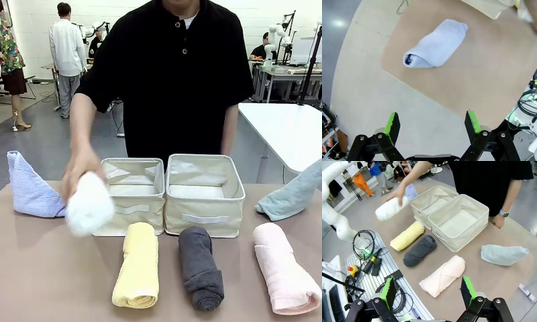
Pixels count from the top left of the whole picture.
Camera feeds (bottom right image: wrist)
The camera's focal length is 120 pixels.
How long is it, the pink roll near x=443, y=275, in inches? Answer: about 8.7 inches
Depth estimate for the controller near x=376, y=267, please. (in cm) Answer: about 89.3 centimetres
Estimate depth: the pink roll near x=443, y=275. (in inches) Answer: about 20.3 inches
